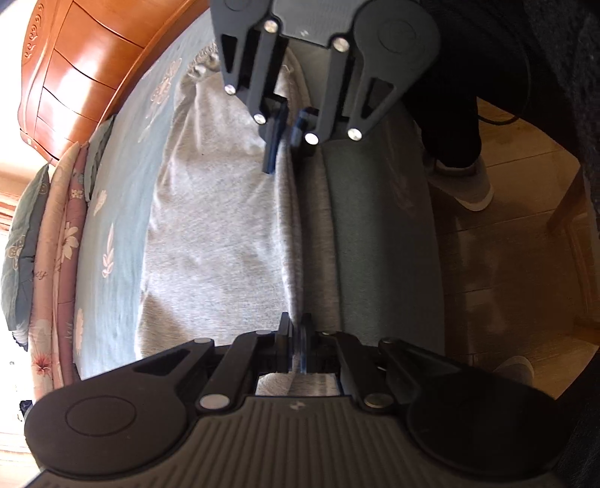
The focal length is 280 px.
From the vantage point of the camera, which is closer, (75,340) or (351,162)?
(351,162)

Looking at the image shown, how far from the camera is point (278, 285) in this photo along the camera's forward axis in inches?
7.02

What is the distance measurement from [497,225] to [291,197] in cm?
68.7

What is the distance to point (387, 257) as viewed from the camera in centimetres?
15.4

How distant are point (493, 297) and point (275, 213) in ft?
2.162

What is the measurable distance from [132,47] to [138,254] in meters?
0.810

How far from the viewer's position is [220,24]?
11.2 centimetres

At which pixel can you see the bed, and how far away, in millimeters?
[120,225], 447 millimeters

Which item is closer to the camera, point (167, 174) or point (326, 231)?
point (326, 231)

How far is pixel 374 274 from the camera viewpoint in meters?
0.152

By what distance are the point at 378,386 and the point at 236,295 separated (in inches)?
5.85

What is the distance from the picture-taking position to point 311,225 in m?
0.171

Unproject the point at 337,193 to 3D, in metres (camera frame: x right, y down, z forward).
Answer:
(0.025, -0.037, 0.171)

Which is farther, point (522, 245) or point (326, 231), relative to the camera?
point (522, 245)

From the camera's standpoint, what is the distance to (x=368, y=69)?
0.108 metres

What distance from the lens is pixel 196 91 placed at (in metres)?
0.298

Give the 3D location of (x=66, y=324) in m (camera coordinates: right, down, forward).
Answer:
(-0.812, 0.252, 0.712)

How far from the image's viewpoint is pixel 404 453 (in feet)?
0.133
